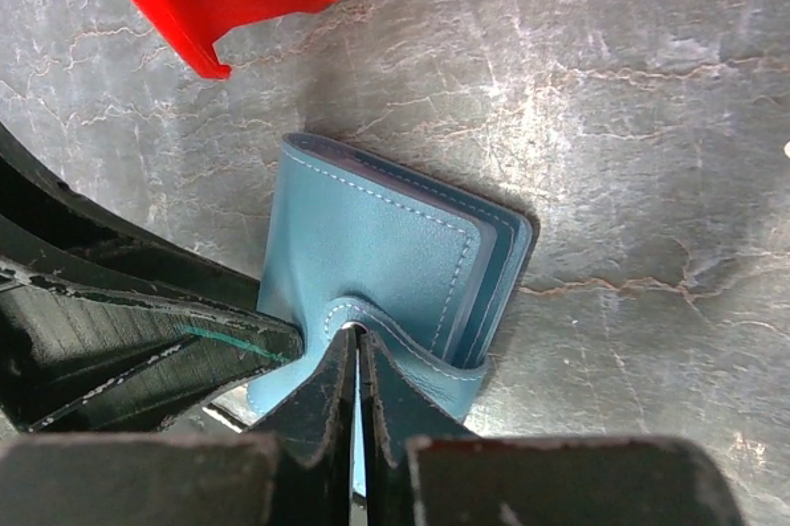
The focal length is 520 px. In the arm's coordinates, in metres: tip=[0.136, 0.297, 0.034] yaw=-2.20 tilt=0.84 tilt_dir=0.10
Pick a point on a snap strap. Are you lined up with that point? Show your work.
Snap strap: pixel (399, 334)
Where the gripper would land if lowered straight down: (402, 317)
Error right in the image ≈ 0.012 m
Error up in the image ≈ 0.004 m
Image right, in the arm's axes = (cos(yaw), sin(yaw)) = (cos(-2.20), sin(-2.20)) = (-0.589, -0.808)
Image up, in the arm's axes = (-sin(yaw), cos(yaw)) = (0.808, -0.589)
Move = error right · image right + error up · image up = 0.012 · (-0.589, -0.808) + 0.004 · (0.808, -0.589) = (-0.004, -0.012) m
Target = tip + move = (0.136, 0.297) + (-0.004, -0.012) = (0.132, 0.285) m
Length of the move = √((-0.004)² + (-0.012)²) = 0.013 m
Lined up (within 0.02 m)? 0.013 < 0.02, so yes
